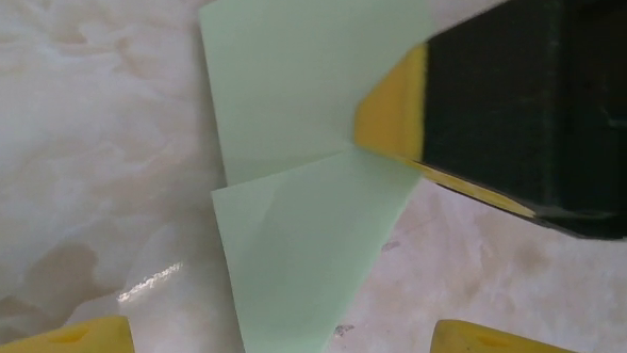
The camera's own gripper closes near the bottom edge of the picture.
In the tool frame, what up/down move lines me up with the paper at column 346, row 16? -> 6.0 centimetres up
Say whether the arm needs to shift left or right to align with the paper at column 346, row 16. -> Right
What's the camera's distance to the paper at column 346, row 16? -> Approximately 16.3 centimetres
